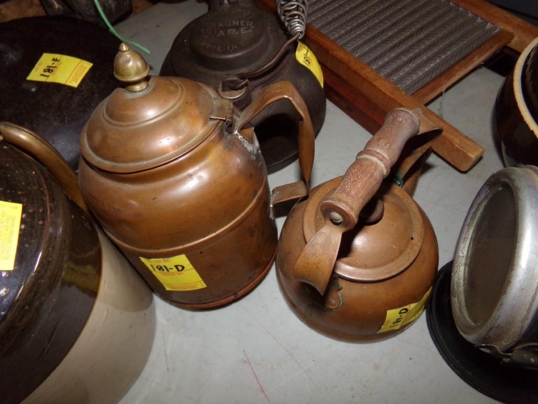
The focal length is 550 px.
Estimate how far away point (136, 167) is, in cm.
43.3
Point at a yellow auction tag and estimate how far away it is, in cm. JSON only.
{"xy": [175, 273], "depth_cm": 50.3}
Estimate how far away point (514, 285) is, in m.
0.40
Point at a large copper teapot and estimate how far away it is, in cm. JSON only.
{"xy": [186, 182], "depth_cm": 44.9}
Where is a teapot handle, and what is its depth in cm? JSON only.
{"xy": [354, 197], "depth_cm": 37.8}
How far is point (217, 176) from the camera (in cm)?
45.7
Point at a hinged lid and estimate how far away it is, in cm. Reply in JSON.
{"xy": [147, 119], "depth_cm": 43.7}
